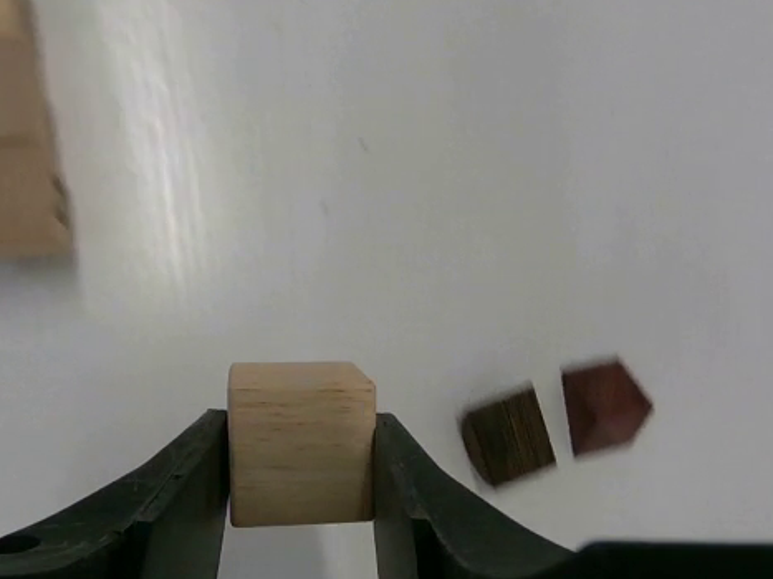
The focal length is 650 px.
Question: If the dark reddish-brown wooden block near x=504, y=432 were knocked directly away from the pale beige block near x=7, y=204, would it slide toward the left or right edge of the picture? Return JSON.
Answer: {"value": "right"}

Question: If fog creeps into the image from the bottom edge, which of the reddish-purple block near x=606, y=406 or the pale beige block near x=7, y=204 is swallowed first? Return JSON.
Answer: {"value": "the reddish-purple block"}

Question: Suppose the image is mirrored top-to-bottom; is the dark reddish-brown wooden block near x=504, y=432 then positioned lower in it than the pale beige block near x=7, y=204? Return JSON.
Answer: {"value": "no"}

Question: If you read the photo like a line of English text, does the pale beige block near x=7, y=204 come after or before the middle? Return JSON.
Answer: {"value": "before"}

Question: Which side should I shove the dark reddish-brown wooden block near x=504, y=432 from, right or left, so it slides out of the frame across the closer side edge? Return JSON.
Answer: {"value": "left"}

Question: Sweeping your eyes across this photo in one direction, from which side, right or left, should you start so that the pale beige wooden cube near x=302, y=419 is seen before the reddish-purple block near x=606, y=406? Return JSON.
Answer: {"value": "left"}

